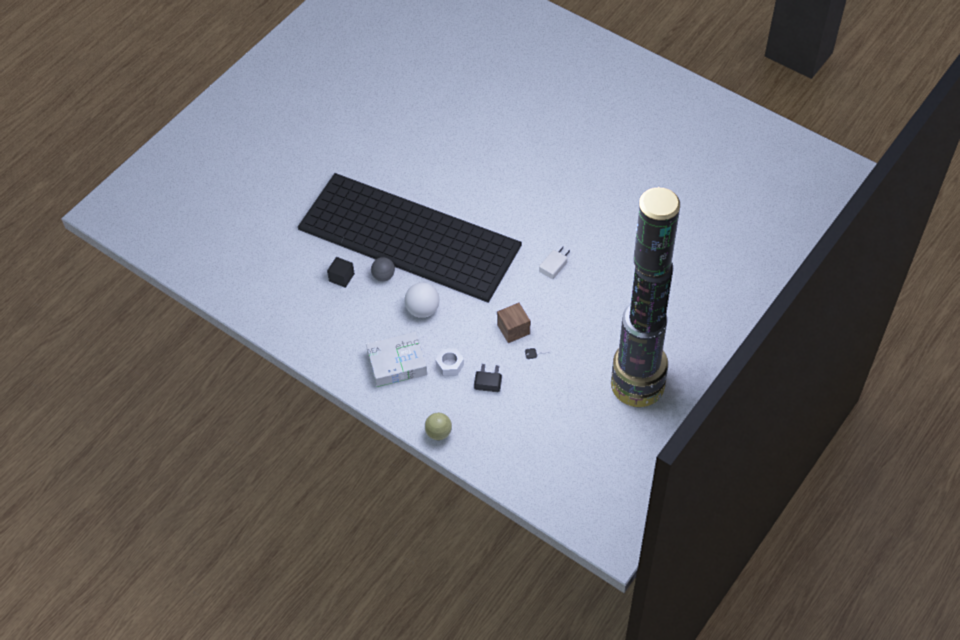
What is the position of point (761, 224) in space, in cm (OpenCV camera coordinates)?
(47.5, -16.1, 242.6)

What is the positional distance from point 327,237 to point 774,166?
0.782m

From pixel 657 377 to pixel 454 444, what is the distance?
1.069 ft

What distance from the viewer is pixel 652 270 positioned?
195.5cm

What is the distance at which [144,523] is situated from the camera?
2922 mm

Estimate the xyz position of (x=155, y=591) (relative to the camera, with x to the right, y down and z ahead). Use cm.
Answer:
(-64.1, 53.6, 283.8)

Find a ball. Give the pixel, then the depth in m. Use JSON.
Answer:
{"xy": [382, 269], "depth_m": 2.345}

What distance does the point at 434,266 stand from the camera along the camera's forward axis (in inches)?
93.30

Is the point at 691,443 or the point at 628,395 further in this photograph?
the point at 628,395

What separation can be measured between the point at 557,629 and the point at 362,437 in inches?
22.99

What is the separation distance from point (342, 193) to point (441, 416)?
0.490 m

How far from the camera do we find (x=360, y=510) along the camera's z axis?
9.607 feet

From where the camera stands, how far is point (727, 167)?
2.497 metres

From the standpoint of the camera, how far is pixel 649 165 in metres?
2.503

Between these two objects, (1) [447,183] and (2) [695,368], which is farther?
(1) [447,183]

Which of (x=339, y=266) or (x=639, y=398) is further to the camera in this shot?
(x=339, y=266)

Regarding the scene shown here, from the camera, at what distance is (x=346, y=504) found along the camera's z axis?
293.6 cm

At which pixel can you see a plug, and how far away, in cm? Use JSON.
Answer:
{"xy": [553, 263], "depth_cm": 236.7}

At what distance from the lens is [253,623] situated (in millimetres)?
2797
